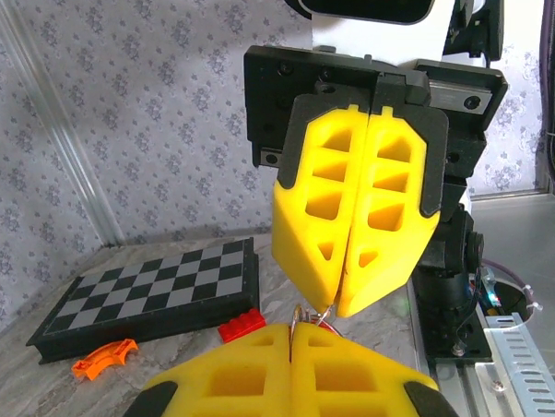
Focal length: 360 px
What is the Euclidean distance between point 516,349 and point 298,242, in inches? My estimate is 17 inches.
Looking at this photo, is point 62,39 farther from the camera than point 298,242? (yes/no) Yes
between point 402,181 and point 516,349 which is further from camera The farther one is point 516,349.
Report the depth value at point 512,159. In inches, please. Close to 27 inches.
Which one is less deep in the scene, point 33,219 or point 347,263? Point 347,263, I think.
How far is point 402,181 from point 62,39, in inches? Straight line: 35 inches.
